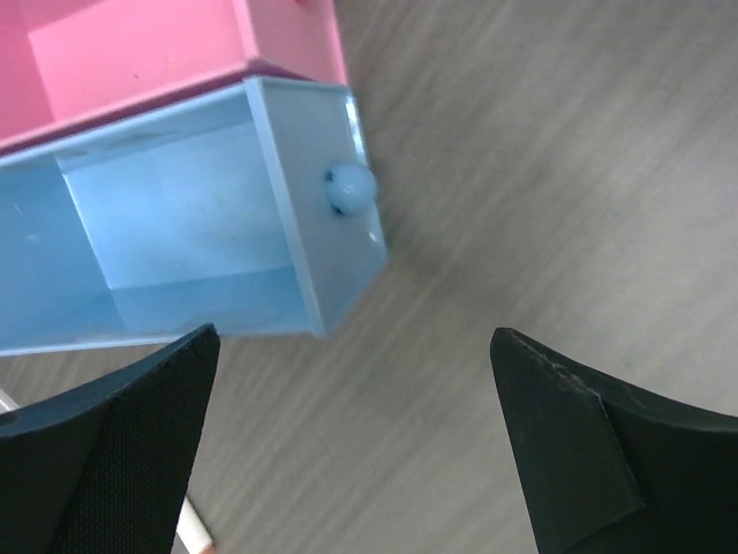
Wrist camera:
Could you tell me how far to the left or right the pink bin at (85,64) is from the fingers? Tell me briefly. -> 13.9 centimeters to the left, roughly.
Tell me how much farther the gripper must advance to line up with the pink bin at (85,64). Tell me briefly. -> 14.8 centimeters.
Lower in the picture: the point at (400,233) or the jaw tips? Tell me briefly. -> The jaw tips are lower in the picture.
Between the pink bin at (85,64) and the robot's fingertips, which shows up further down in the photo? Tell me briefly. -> The robot's fingertips are further down in the photo.
